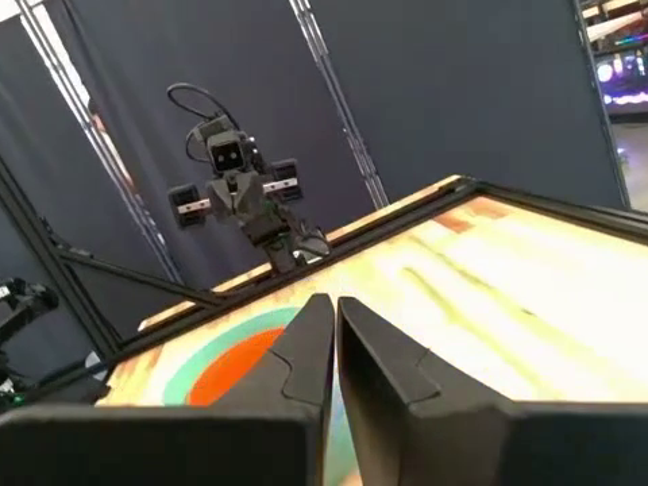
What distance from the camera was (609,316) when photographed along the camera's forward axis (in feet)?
1.341

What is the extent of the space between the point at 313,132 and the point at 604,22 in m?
2.805

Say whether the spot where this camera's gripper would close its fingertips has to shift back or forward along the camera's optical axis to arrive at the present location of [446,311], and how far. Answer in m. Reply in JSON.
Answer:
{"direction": "forward", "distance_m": 0.415}

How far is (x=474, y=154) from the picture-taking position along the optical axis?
70.92 inches

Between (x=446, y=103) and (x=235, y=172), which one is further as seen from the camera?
(x=446, y=103)

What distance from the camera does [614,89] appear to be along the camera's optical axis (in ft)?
11.130

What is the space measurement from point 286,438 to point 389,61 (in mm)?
1813

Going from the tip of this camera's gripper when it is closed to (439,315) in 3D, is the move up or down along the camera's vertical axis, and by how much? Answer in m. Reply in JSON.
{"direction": "down", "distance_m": 0.066}

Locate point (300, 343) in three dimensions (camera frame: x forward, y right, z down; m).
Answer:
(0.077, -0.004, 0.018)

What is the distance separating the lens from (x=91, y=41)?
155.7cm

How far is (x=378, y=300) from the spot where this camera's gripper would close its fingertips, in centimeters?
51.8

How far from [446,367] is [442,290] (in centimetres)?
52.2

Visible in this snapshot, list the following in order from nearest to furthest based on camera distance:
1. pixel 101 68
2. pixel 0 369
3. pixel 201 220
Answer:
1. pixel 201 220
2. pixel 0 369
3. pixel 101 68

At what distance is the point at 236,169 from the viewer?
63.3 centimetres

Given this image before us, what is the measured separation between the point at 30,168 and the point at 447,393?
1983 mm

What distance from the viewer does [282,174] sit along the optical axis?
0.639 meters

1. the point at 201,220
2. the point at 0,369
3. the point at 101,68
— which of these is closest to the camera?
the point at 201,220

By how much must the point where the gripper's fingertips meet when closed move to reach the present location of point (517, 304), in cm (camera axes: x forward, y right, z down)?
(37.0, 20.2, 4.7)

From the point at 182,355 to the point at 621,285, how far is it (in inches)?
24.19

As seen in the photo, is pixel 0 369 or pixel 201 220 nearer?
pixel 201 220

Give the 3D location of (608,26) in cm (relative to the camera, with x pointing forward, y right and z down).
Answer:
(327.1, 203.6, -155.8)

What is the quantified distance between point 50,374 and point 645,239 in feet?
3.303

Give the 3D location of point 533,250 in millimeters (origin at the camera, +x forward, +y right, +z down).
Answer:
(572, 264, 9)

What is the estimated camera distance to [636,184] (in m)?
2.746

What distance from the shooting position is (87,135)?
1.622 m

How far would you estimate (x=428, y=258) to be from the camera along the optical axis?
679 mm

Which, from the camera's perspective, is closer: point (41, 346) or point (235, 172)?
point (235, 172)
